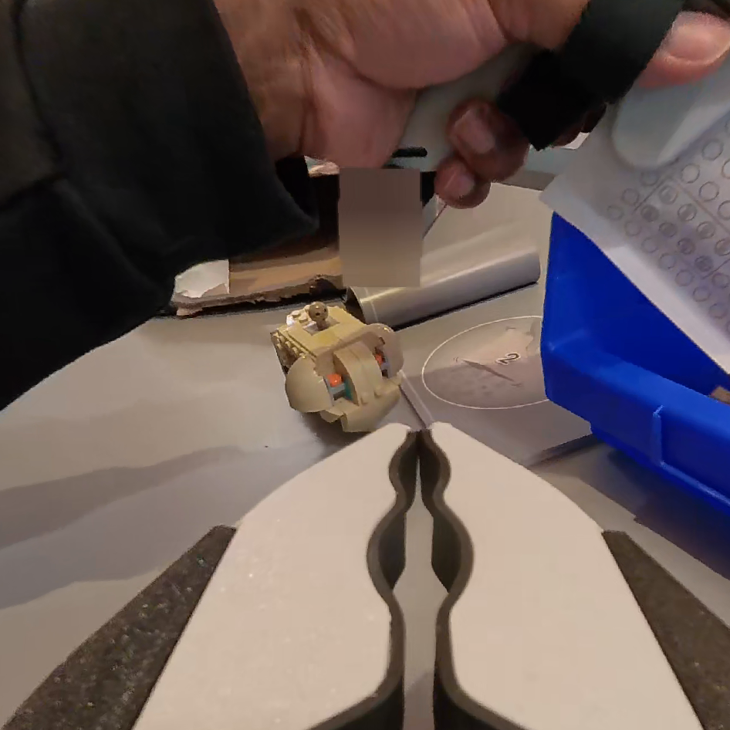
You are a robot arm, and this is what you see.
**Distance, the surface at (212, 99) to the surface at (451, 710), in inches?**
7.2 in

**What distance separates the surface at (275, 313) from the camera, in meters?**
0.542 m

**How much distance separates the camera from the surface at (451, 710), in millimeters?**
65 mm

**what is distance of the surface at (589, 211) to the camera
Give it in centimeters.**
23.0 cm

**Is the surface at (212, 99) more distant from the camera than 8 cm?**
yes

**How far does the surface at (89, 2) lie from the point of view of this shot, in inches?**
7.8 in

